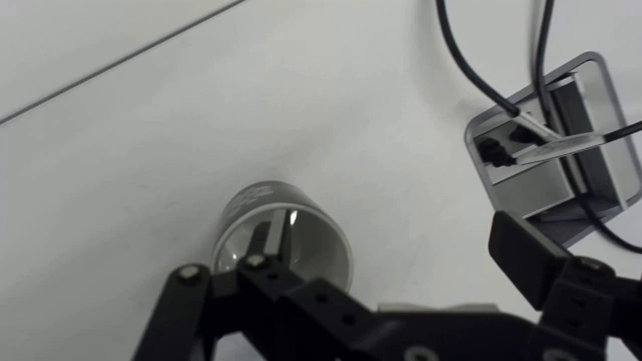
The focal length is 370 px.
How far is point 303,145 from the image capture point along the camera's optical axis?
317 millimetres

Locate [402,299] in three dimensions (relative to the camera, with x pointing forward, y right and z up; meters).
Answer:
(0.347, 0.076, -0.112)

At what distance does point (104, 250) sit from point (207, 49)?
180mm

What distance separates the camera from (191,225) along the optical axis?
0.304 meters

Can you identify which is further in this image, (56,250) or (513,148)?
(513,148)

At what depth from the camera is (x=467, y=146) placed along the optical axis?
1.141 feet

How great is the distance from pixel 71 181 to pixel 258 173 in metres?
0.141

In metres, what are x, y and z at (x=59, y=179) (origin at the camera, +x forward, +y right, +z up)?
(0.281, -0.200, 0.002)

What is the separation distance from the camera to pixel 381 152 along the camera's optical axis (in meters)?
0.333

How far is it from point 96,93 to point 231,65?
10.4cm

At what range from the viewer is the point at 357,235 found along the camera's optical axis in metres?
0.334

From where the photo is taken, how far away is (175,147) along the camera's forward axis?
29.6 centimetres

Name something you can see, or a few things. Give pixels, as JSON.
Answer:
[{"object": "cup", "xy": [321, 240]}]

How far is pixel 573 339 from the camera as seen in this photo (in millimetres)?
78

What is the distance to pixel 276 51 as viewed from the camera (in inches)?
12.05

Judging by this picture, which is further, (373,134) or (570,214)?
(570,214)

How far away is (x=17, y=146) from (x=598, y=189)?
1.716ft

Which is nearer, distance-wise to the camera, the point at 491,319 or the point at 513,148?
the point at 491,319
